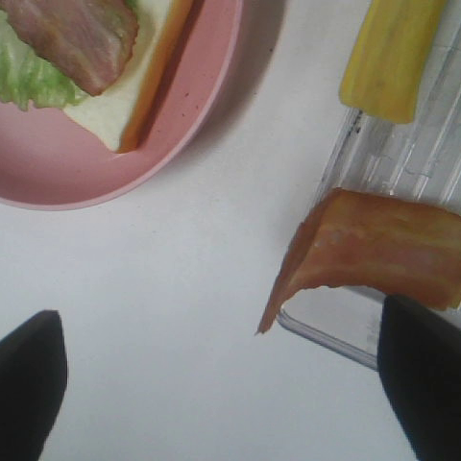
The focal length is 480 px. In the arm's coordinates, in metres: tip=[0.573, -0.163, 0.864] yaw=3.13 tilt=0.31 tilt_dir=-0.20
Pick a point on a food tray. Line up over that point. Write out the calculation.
Food tray: at (453, 158)
Going straight down, the gripper lands at: (283, 204)
Error right in the image ≈ 0.072 m
Error up in the image ≈ 0.027 m
Image right, in the arm's axes = (cos(yaw), sin(yaw)) = (cos(3.13), sin(3.13)) = (-1.000, 0.012)
Image up, in the arm's axes = (-sin(yaw), cos(yaw)) = (-0.012, -1.000)
Move = error right × image right + error up × image up = 0.072 × (-1.000, 0.012) + 0.027 × (-0.012, -1.000) = (-0.072, -0.026) m
New position = tip + move = (0.573, -0.163) + (-0.072, -0.026) = (0.501, -0.189) m
Distance to move = √((-0.072)² + (-0.026)²) = 0.077 m
Lined up to begin with (within 0.02 m)? 0.077 ≥ 0.02, so no
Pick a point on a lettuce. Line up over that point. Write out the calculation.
Lettuce: at (0, 64)
Going straight down, the gripper lands at: (283, 204)
Error right in the image ≈ -0.137 m
Error up in the image ≈ 0.061 m
Image right, in the arm's axes = (cos(yaw), sin(yaw)) = (cos(3.13), sin(3.13)) = (-1.000, 0.012)
Image up, in the arm's axes = (-sin(yaw), cos(yaw)) = (-0.012, -1.000)
Move = error right × image right + error up × image up = -0.137 × (-1.000, 0.012) + 0.061 × (-0.012, -1.000) = (0.136, -0.063) m
New position = tip + move = (0.573, -0.163) + (0.136, -0.063) = (0.709, -0.226) m
Distance to move = √(0.136² + (-0.063)²) = 0.150 m
Lined up to begin with (within 0.02 m)? 0.150 ≥ 0.02, so no
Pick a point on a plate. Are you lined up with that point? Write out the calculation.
Plate: at (33, 158)
Going straight down, the gripper lands at: (283, 204)
Error right in the image ≈ -0.137 m
Error up in the image ≈ 0.012 m
Image right, in the arm's axes = (cos(yaw), sin(yaw)) = (cos(3.13), sin(3.13)) = (-1.000, 0.012)
Image up, in the arm's axes = (-sin(yaw), cos(yaw)) = (-0.012, -1.000)
Move = error right × image right + error up × image up = -0.137 × (-1.000, 0.012) + 0.012 × (-0.012, -1.000) = (0.137, -0.014) m
New position = tip + move = (0.573, -0.163) + (0.137, -0.014) = (0.710, -0.177) m
Distance to move = √(0.137² + (-0.014)²) = 0.138 m
Lined up (within 0.02 m)? 0.138 ≥ 0.02, so no
